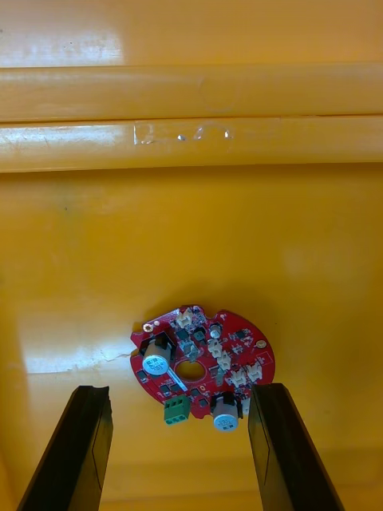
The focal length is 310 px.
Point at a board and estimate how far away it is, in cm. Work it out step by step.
Pixel: (204, 367)
Opposite edges: (130, 359), (274, 376)
Apparent size = sqrt((274 - 130)^2 + (376 - 359)^2) = 145 px
Real size ≈ 9.2 cm
Depth = focal length * real size / apparent size = 310 * 9.2 / 145 = 19.7 cm
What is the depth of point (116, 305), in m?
0.193
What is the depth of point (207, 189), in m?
0.171
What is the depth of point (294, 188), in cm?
17.3
